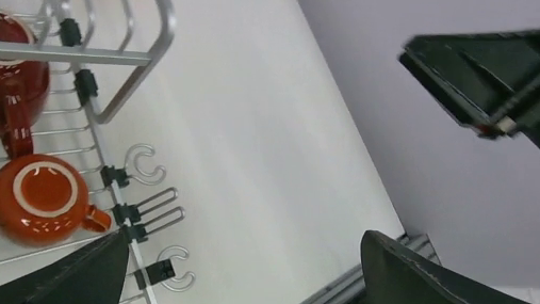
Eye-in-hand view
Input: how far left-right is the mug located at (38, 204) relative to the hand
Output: left 16.6 centimetres
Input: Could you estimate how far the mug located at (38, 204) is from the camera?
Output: roughly 33.8 centimetres
